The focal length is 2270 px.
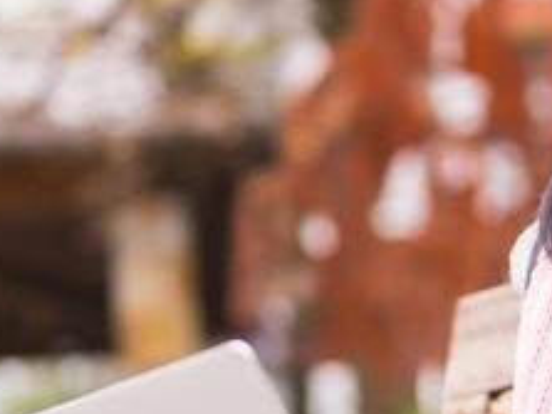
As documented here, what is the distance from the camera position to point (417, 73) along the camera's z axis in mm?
8884

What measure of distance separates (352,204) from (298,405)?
380 cm

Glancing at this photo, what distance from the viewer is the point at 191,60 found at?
1161 centimetres

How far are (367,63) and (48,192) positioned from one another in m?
6.23

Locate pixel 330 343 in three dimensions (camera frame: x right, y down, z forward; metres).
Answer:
(0.22, 0.55, 9.09)

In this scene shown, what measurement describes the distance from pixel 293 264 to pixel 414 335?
1.51 m

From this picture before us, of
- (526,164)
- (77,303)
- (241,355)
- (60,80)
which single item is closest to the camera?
(241,355)

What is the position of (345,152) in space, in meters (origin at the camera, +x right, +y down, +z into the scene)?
(0.28, -0.22, 9.17)

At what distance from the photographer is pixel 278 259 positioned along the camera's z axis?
10.1 metres

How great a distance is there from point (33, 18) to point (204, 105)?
101 centimetres

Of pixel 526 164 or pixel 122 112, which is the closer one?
pixel 526 164

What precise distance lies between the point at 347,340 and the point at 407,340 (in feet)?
1.30

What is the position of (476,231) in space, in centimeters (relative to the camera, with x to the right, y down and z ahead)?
(77, 9, 864)

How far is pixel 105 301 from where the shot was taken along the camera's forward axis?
19.7 m

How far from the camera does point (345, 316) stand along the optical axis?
911 centimetres

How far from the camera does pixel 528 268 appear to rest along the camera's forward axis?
243 cm

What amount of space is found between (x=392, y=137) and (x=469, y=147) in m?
0.33

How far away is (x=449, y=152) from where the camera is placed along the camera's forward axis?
8954 mm

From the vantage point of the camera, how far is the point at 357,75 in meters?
8.86

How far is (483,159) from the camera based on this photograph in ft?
29.3

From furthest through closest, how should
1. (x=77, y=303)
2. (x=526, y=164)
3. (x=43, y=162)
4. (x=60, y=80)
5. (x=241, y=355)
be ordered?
(x=77, y=303) → (x=43, y=162) → (x=60, y=80) → (x=526, y=164) → (x=241, y=355)

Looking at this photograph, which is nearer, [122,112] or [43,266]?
[122,112]

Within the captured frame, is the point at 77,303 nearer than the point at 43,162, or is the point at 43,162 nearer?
the point at 43,162
